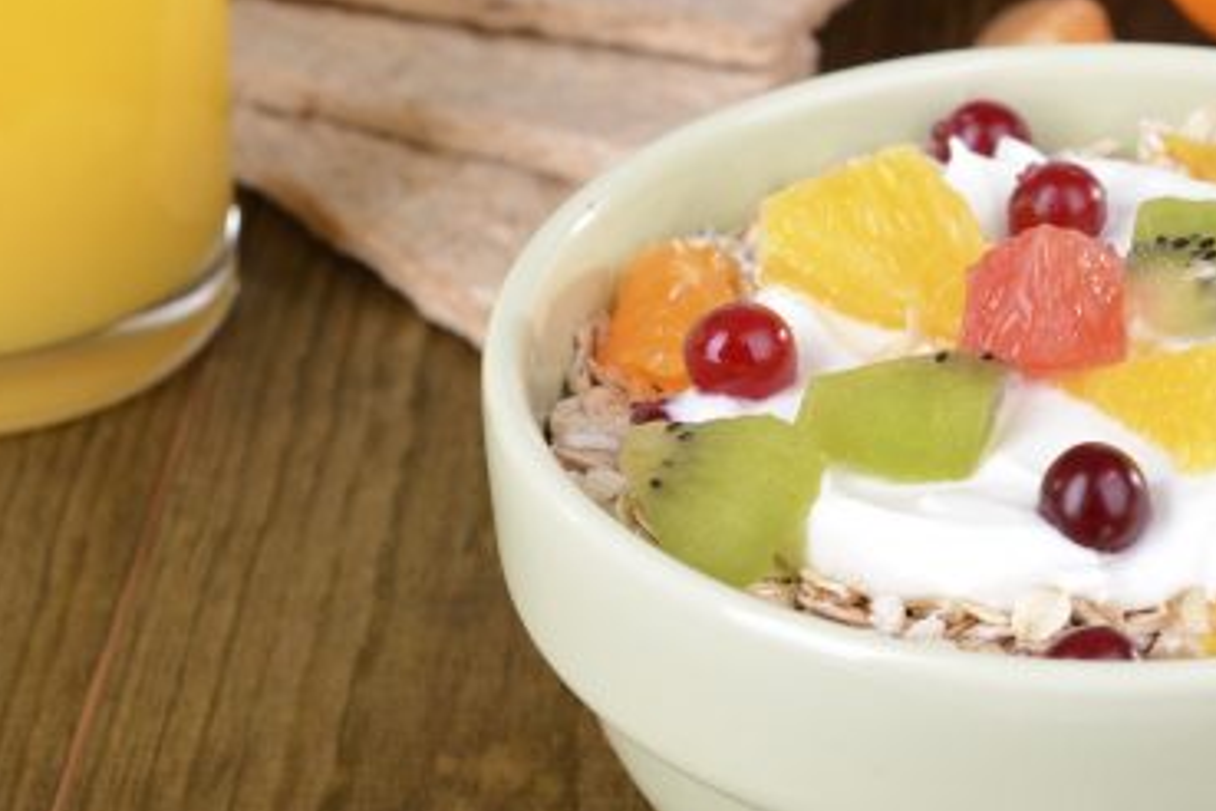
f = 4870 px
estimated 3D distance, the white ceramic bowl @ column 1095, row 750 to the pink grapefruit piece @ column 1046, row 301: 5.8 centimeters
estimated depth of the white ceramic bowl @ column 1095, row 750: 45.7 centimeters
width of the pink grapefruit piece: 1.6 centimeters
